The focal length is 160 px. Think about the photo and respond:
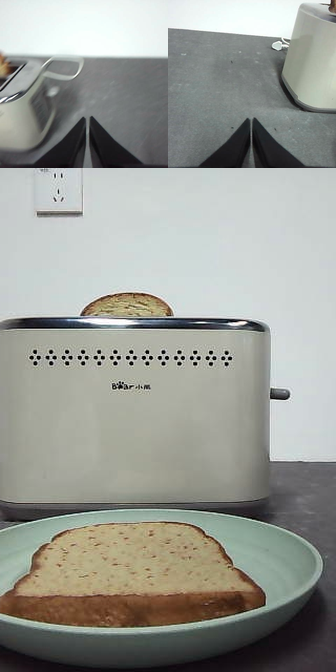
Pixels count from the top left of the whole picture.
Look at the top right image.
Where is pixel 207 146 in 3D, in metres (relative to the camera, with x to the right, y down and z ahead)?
(-0.066, 0.092, 0.234)

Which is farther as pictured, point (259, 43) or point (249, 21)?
point (249, 21)

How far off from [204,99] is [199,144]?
10.5cm

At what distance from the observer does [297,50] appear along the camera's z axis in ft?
1.015

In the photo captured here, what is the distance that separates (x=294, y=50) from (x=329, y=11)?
0.301 ft

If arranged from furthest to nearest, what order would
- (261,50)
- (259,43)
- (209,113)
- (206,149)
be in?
(259,43)
(261,50)
(209,113)
(206,149)

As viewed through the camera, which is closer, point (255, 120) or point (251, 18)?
point (255, 120)

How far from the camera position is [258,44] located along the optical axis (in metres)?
0.632

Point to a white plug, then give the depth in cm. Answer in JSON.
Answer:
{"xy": [277, 44], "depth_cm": 60.2}

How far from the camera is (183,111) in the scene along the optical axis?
287mm

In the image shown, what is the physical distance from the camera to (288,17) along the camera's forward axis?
0.712 meters

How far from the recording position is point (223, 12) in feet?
2.160

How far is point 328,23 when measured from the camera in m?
0.231

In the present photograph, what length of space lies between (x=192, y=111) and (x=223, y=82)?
11.2 centimetres

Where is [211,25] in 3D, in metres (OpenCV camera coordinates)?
(-0.171, -0.251, 0.681)

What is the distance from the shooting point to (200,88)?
349 millimetres

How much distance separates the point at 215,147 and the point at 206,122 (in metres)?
0.052

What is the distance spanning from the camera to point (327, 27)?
234mm

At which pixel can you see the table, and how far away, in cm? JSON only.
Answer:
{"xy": [199, 91], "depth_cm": 34.0}
